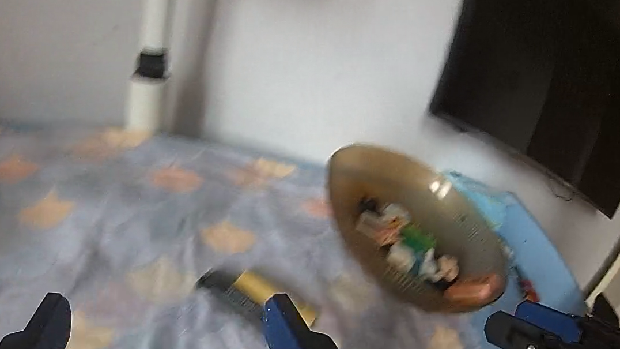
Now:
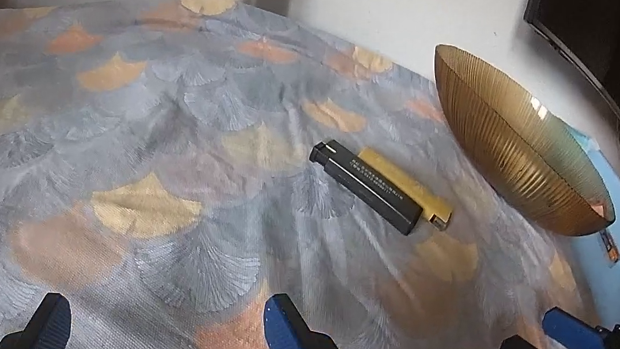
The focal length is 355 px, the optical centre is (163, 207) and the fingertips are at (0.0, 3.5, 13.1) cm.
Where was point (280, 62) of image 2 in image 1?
[184, 191]
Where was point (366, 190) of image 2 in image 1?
[241, 307]
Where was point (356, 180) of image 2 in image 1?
[233, 301]
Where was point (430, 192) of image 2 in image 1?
[300, 300]
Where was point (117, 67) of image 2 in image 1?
[51, 204]
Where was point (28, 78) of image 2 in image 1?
out of view
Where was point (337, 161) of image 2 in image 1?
[219, 286]
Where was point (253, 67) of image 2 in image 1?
[160, 201]
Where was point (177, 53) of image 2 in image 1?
[99, 190]
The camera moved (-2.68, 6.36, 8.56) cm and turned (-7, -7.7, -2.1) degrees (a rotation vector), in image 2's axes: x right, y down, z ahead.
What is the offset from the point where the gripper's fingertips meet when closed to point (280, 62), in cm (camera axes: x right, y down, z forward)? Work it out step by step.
Match in image 1: (184, 191)
Lens distortion: too large to triangulate
Depth by eye ≈ 27.6 cm
Right of the camera ≈ 10.0 cm
Down from the camera ≈ -12.5 cm
From the fingertips = (right, down, depth) − fingertips = (10.0, -12.5, 27.6) − (0.0, 3.5, 13.1) = (10.0, -16.0, 14.5) cm
Between the fingers? no
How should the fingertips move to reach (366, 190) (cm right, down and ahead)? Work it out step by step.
Match in image 1: (241, 307)
Lens distortion: too large to triangulate
Depth by eye ≈ 18.4 cm
Right of the camera ≈ 11.9 cm
Down from the camera ≈ -1.0 cm
From the fingertips = (right, down, depth) − fingertips = (11.9, -1.0, 18.4) − (0.0, 3.5, 13.1) = (11.9, -4.5, 5.3) cm
Between the fingers? no
